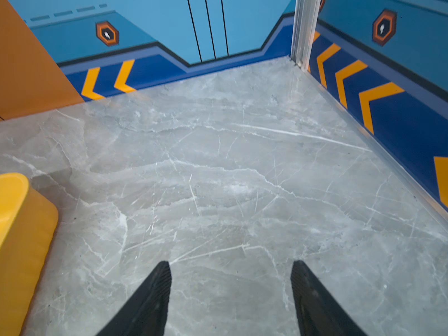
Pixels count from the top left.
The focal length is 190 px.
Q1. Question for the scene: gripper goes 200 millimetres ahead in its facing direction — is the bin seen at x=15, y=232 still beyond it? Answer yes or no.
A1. no

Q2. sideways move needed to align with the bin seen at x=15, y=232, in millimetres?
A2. 229 to the left

